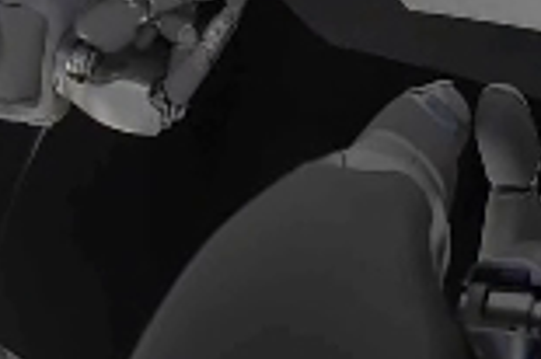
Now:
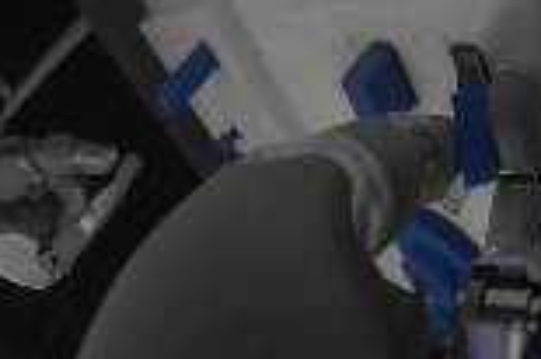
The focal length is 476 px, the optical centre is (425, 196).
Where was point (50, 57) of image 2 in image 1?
out of view
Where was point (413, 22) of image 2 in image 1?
out of view
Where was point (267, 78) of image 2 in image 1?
out of view
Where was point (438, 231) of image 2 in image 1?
out of view
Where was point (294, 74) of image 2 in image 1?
out of view
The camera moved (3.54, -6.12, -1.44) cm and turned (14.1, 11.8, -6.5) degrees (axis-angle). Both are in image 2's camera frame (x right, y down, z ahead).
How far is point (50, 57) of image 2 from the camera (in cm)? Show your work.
Same point in image 1: out of view, so can't triangulate
Depth ≈ 104.0 cm
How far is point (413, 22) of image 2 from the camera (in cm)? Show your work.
Same point in image 1: out of view, so can't triangulate
Depth ≈ 14.1 cm
